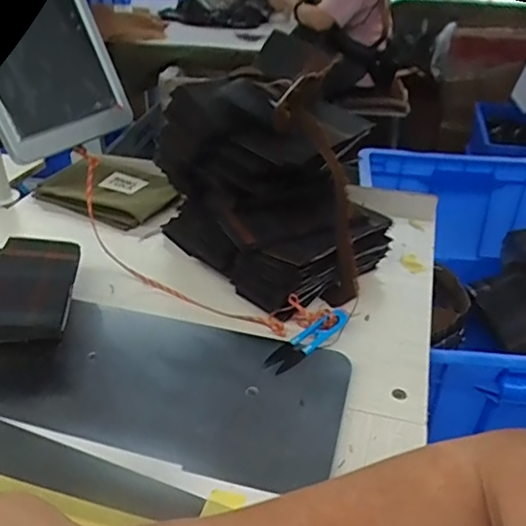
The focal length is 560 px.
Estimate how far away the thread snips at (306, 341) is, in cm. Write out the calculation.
Endpoints: (265, 368), (346, 311)
Physical size ≈ 9.2 cm
Size in pixels = √((346 − 265)² + (368 − 311)²) = 99 px
Depth = focal length × physical size ÷ size in pixels = 560 × 9.2 ÷ 99 = 52.0 cm
